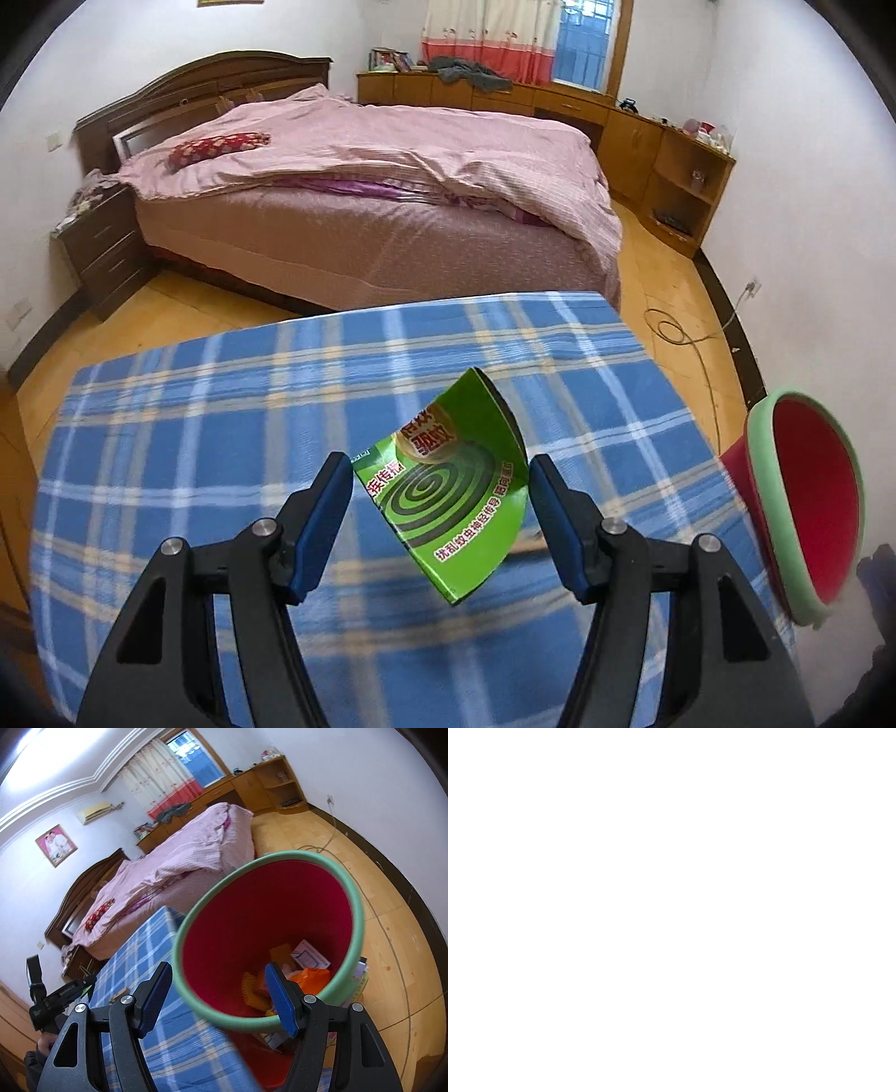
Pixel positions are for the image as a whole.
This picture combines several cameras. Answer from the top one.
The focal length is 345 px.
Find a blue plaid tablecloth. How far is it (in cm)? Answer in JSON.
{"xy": [224, 425], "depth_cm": 18.9}
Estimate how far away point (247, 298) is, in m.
1.09
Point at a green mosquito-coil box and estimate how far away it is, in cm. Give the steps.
Location: (457, 484)
Endpoints: (396, 539), (523, 438)
Apparent size = sqrt((523 - 396)^2 + (539 - 438)^2) = 162 px
Physical size ≈ 5.0 cm
Depth = focal length * physical size / apparent size = 345 * 5.0 / 162 = 10.6 cm
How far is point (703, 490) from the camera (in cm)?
17.9
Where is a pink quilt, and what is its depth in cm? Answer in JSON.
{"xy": [364, 184], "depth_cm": 70.4}
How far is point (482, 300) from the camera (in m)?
0.29
